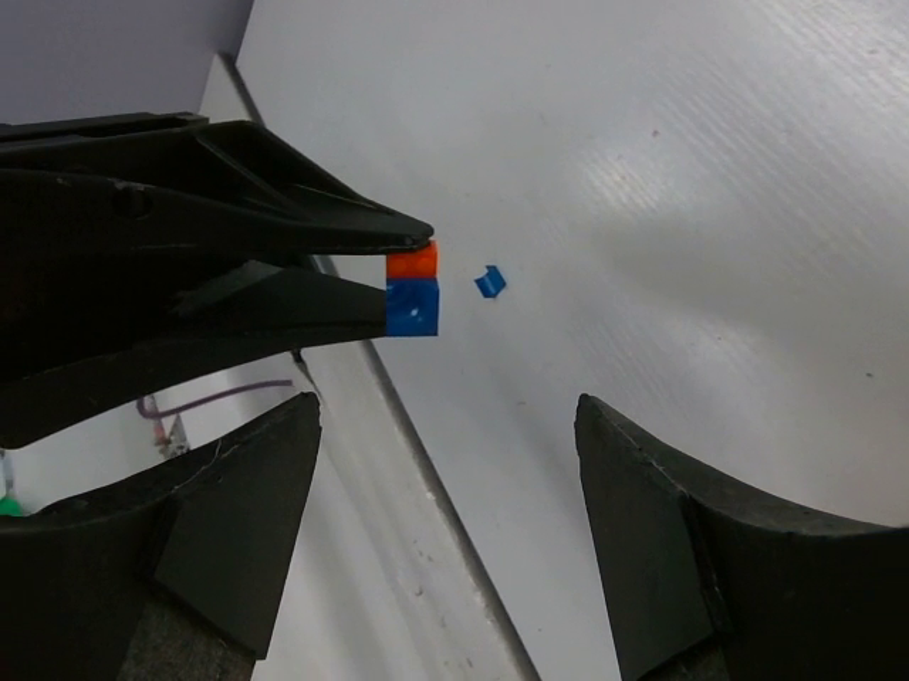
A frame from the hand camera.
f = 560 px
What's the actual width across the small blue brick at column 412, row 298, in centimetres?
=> 1.6 centimetres.
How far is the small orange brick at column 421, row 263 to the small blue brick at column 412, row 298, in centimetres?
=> 1.1 centimetres.
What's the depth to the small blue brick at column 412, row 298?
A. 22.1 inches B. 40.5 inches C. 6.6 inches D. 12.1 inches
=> C
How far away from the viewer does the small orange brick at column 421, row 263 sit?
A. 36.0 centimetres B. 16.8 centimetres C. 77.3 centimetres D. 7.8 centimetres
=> B
